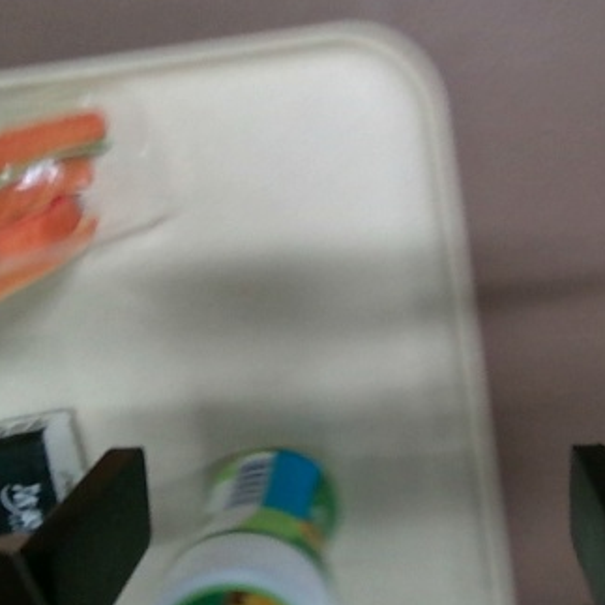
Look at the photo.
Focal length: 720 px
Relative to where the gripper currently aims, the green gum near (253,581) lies 3 cm to the left and 6 cm down.
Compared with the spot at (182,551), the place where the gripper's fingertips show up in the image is higher.
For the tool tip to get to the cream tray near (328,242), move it 2 cm to the left, 2 cm up and 12 cm forward.
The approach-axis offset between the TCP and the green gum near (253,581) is 4 cm.
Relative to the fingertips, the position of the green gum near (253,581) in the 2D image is lower.
